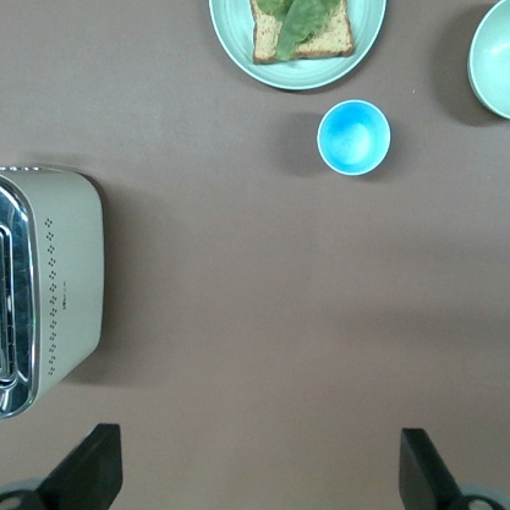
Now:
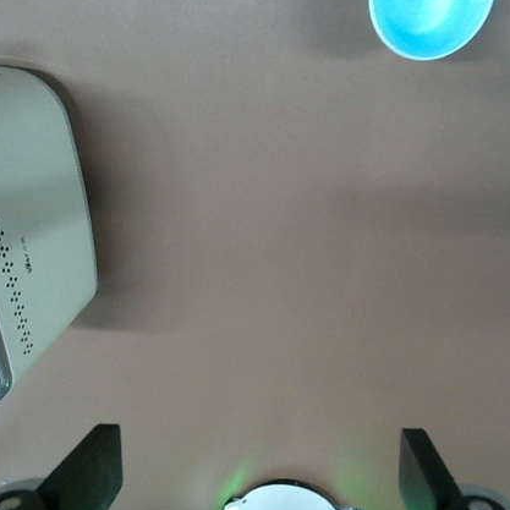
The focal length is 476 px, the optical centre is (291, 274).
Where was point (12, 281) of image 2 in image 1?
[54, 312]
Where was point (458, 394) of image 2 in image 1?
[393, 441]
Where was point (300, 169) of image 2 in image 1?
[268, 251]
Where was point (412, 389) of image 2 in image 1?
[356, 438]
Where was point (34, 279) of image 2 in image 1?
[66, 315]
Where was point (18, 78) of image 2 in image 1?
[75, 176]
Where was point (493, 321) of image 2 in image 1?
[415, 373]
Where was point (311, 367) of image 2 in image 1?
[271, 418]
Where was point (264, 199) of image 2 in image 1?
[241, 273]
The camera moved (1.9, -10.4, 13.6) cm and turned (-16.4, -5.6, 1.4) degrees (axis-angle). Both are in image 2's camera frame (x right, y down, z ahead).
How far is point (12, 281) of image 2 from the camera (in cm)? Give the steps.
Same point in image 1: (54, 312)
Lens distortion: small
Corrected for the turn = (54, 312) rotated by (16.4, 5.6, -1.4) degrees = (106, 181)
Shift in y = 181 − 281 = -100 px
Pixels from centre = 181 − 274 = -93 px
Depth = (focal length × move down − pixels from centre × move ahead) / shift = (476 × (-10.4) − (-93) × 13.6) / (-100) = (-4950.4 − (-1264.8)) / (-100) = -3685.6 / (-100) = 36.9 cm
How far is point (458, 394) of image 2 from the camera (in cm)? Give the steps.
Same point in image 1: (393, 441)
Lens distortion: small
Corrected for the turn = (393, 441) rotated by (16.4, 5.6, -1.4) degrees = (438, 298)
Shift in y = 298 − 394 = -96 px
Pixels from centre = 298 − 274 = 24 px
Depth = (focal length × move down − pixels from centre × move ahead) / shift = (476 × (-10.4) − 24 × 13.6) / (-96) = (-4950.4 − 326.4) / (-96) = -5276.8 / (-96) = 55.0 cm
